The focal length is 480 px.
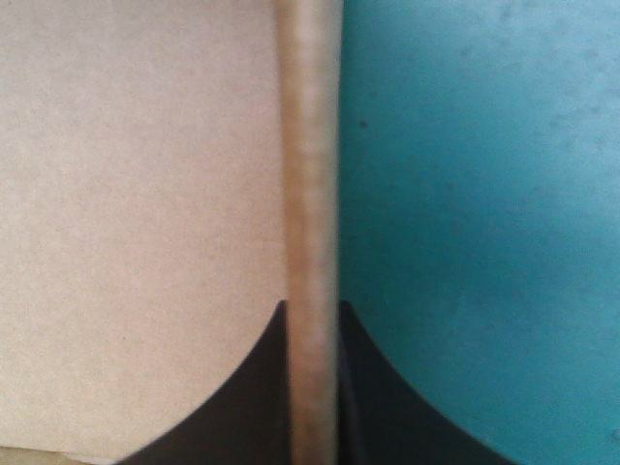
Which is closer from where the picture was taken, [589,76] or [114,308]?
[589,76]

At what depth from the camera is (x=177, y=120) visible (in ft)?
0.483

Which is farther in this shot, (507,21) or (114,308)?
(114,308)

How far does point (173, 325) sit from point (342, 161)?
8.2 centimetres

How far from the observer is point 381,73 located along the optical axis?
0.138 m

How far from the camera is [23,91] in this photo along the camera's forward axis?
154mm

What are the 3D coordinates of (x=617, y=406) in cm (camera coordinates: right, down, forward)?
(8.9, 5.7, 13.9)

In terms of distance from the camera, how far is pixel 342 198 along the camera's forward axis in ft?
0.493

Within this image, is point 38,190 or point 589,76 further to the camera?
point 38,190

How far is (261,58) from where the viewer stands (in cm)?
13.8

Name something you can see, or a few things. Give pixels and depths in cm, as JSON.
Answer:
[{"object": "cover", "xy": [485, 194], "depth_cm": 13.6}]

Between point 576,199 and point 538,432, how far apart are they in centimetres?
7.4

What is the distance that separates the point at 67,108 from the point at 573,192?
152 mm

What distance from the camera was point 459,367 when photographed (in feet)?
0.499

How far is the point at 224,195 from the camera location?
15.1cm

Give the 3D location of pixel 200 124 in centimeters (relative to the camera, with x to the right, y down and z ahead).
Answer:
(-3.3, -2.6, 14.6)

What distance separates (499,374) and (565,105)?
8.2 centimetres

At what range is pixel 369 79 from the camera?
0.456ft
